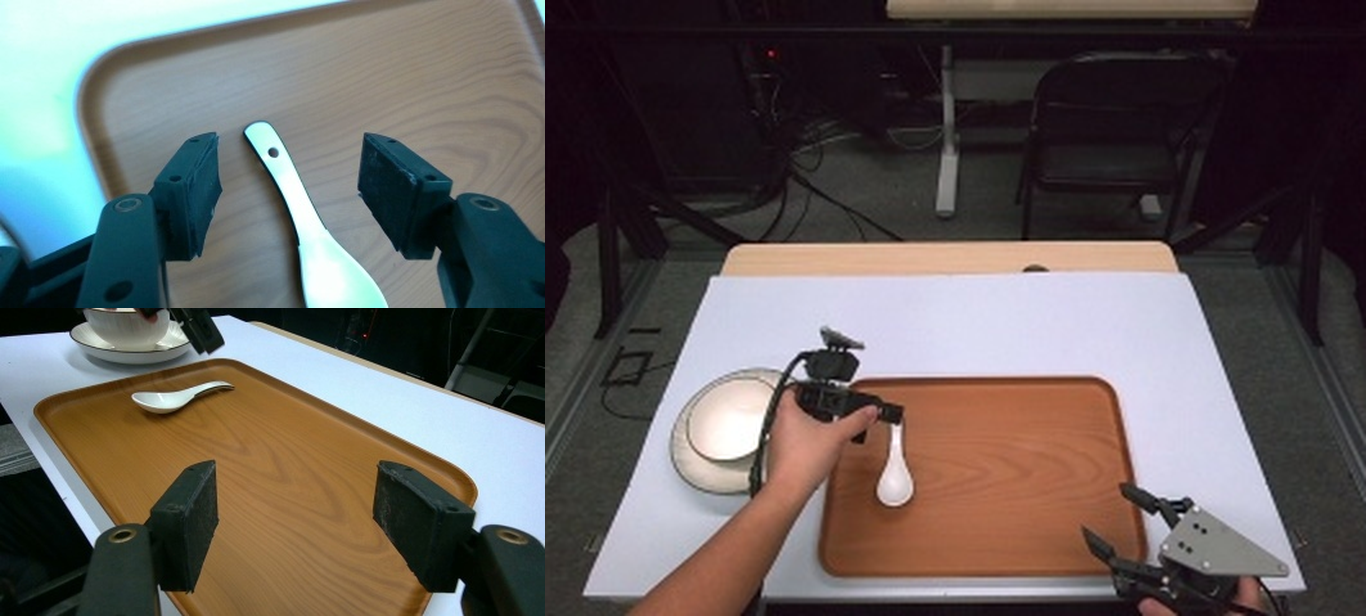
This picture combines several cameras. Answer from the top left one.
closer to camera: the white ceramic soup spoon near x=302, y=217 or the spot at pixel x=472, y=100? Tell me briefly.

That would be the white ceramic soup spoon near x=302, y=217.

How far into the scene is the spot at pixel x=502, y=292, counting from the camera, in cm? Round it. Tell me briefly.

5 centimeters.

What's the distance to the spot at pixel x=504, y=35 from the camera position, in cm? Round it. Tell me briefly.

It's about 25 centimeters away.

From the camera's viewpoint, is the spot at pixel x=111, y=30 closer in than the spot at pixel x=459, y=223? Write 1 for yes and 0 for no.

0

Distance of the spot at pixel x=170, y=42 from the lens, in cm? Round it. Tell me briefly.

Close to 14 centimeters.

